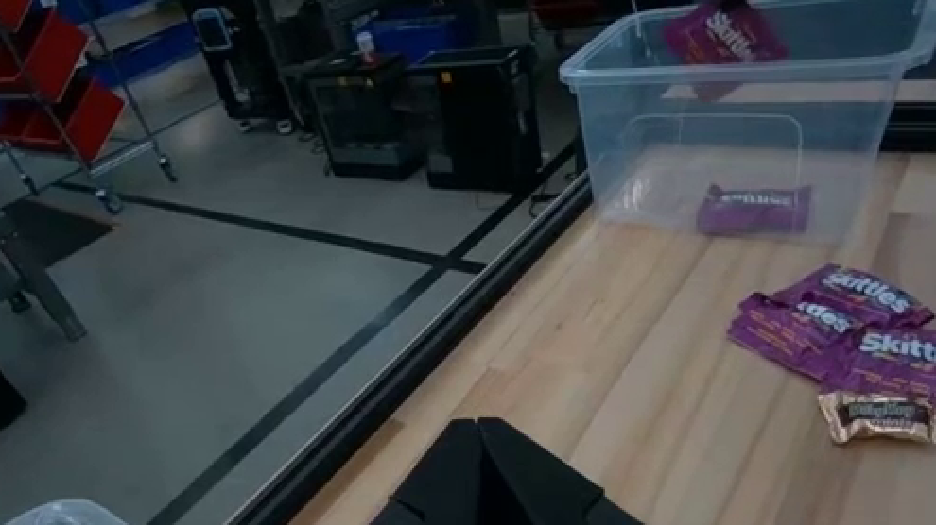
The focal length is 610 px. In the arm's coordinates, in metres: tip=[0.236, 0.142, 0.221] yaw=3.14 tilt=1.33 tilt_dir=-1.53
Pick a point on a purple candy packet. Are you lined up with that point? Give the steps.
Purple candy packet: at (849, 289)
Where the gripper would land if lowered vertically: below the image
Gap right in the image ≈ 0.262 m
Gap up in the image ≈ 0.289 m
Image right, in the arm's axes = (cos(yaw), sin(yaw)) = (cos(3.14), sin(3.14)) = (-1.000, 0.002)
Image up, in the arm's axes = (-sin(yaw), cos(yaw)) = (-0.002, -1.000)
Move = gap right · image right + gap up · image up = 0.262 · (-1.000, 0.002) + 0.289 · (-0.002, -1.000) = (-0.263, -0.288) m
Goal = tip + move = (0.236, 0.142) + (-0.263, -0.288) = (-0.027, -0.146) m
Length of the move = √((-0.263)² + (-0.288)²) = 0.390 m
Lined up (within 0.02 m)? 0.390 ≥ 0.02, so no
